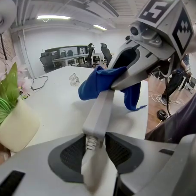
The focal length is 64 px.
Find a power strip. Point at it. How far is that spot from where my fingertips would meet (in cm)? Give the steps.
Where the fingertips would meet: pixel (98, 130), depth ~ 11.0 cm
Power strip: pixel (100, 112), depth ~ 10.6 cm
Ahead = object depth - fingertip depth = 10.6 - 11.0 = -0.4 cm
Right of the fingertips ~ 0.3 cm
Down from the fingertips ~ -3.5 cm
Straight-line distance = sqrt(ahead**2 + right**2 + down**2) = sqrt((-0.4)**2 + 0.3**2 + (-3.5)**2) = 3.5 cm
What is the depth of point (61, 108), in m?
0.178
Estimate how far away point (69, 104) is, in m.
0.191
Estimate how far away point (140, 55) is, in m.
0.079
